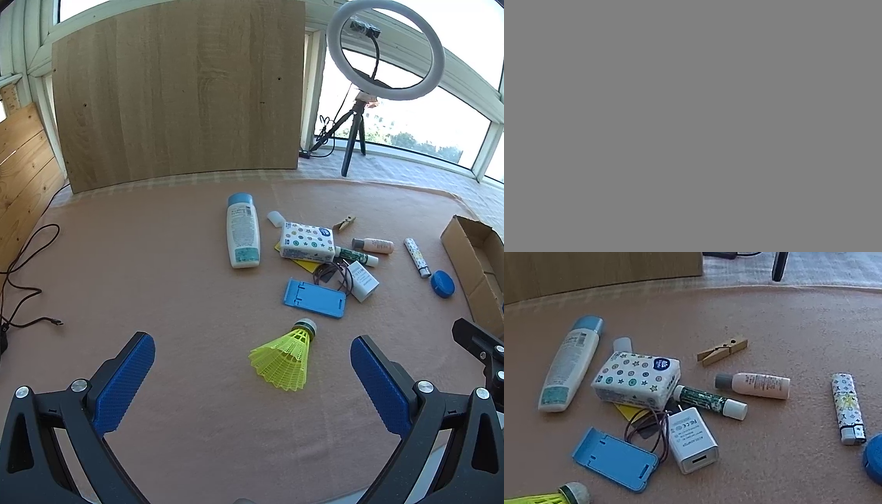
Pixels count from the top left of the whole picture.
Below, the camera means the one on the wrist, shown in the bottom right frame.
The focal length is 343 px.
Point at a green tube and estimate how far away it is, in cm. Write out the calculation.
Location: (710, 402)
Endpoints: (672, 393), (747, 412)
Size in pixels = sqrt((747 - 672)**2 + (412 - 393)**2) = 77 px
True size ~ 7.4 cm
Distance from the camera = focal length * true size / size in pixels = 343 * 7.4 / 77 = 33.0 cm
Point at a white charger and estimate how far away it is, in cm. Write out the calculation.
Location: (693, 439)
Endpoints: (679, 412), (702, 468)
Size in pixels = sqrt((702 - 679)**2 + (468 - 412)**2) = 61 px
True size ~ 5.2 cm
Distance from the camera = focal length * true size / size in pixels = 343 * 5.2 / 61 = 29.2 cm
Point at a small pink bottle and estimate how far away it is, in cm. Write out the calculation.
Location: (758, 385)
Endpoints: (714, 381), (788, 388)
Size in pixels = sqrt((788 - 714)**2 + (388 - 381)**2) = 74 px
True size ~ 7.2 cm
Distance from the camera = focal length * true size / size in pixels = 343 * 7.2 / 74 = 33.4 cm
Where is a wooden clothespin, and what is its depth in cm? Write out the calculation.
Location: (721, 352)
Endpoints: (698, 361), (747, 340)
Size in pixels = sqrt((747 - 698)**2 + (361 - 340)**2) = 53 px
True size ~ 5.9 cm
Distance from the camera = focal length * true size / size in pixels = 343 * 5.9 / 53 = 38.2 cm
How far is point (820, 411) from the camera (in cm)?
31.7
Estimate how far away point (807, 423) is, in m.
0.308
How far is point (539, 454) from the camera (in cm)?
29.8
